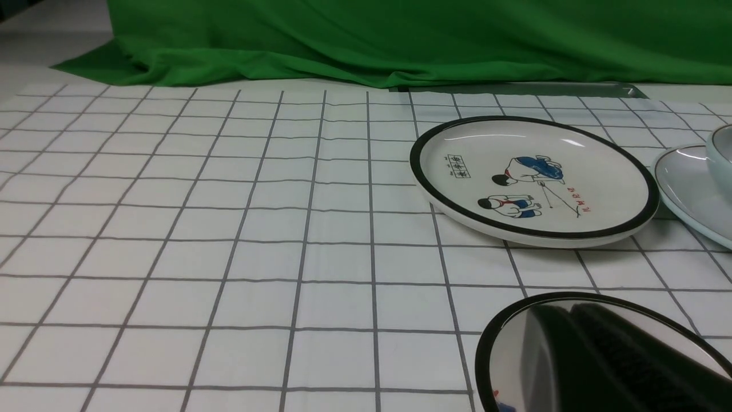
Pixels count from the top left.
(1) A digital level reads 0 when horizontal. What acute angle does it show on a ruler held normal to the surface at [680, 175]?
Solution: 73 deg
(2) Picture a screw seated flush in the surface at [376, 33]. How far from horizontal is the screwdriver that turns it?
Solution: 5 deg
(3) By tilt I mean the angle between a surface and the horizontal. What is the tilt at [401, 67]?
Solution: 26 deg
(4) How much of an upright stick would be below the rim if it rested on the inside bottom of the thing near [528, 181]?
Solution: 17 millimeters
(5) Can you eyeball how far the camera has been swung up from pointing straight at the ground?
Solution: 55 deg
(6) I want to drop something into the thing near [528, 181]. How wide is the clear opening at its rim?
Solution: 177 millimeters
